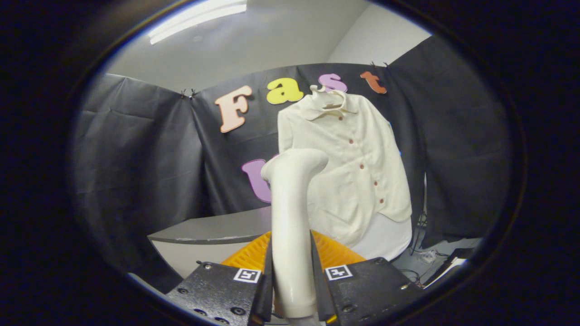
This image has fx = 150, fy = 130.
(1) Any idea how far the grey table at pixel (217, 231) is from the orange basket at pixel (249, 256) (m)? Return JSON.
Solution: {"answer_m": 0.312}
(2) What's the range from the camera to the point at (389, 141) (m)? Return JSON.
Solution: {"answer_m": 0.458}
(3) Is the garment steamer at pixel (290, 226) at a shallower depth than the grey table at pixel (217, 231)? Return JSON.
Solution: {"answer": true}
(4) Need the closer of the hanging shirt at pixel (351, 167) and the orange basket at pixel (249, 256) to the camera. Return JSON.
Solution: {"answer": "orange basket"}
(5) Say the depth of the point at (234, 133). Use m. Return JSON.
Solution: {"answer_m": 0.809}
